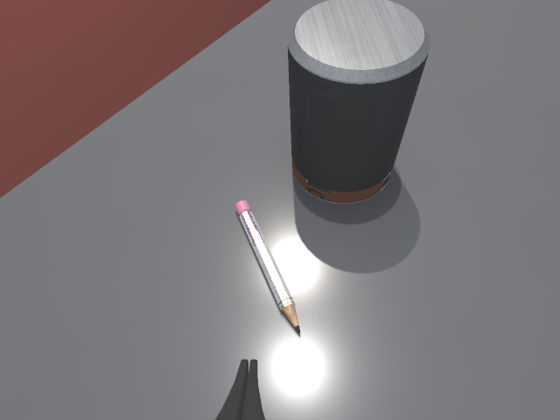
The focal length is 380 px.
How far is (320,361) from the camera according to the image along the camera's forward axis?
0.211 metres

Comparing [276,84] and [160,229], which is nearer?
[160,229]

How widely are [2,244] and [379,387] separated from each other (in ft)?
0.867

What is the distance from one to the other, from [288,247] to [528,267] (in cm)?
15.0

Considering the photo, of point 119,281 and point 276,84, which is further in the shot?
point 276,84

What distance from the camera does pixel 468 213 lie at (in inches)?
10.20

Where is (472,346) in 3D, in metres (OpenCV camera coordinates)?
(0.108, 0.076, 0.212)

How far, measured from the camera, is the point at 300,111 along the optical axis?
21.5 centimetres

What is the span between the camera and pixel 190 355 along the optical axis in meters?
0.217

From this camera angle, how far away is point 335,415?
0.197m

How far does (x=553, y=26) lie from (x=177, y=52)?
0.619m

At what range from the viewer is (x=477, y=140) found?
11.62 inches

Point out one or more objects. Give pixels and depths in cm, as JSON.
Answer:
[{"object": "pencil", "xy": [268, 263], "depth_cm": 23.6}, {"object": "can", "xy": [352, 94], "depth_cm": 18.5}]

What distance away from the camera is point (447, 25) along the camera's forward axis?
381 millimetres

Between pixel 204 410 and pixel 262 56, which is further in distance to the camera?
pixel 262 56

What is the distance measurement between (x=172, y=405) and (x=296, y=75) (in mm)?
188

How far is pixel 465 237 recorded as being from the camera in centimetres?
24.9

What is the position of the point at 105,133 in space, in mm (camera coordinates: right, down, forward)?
(-148, -65, 320)
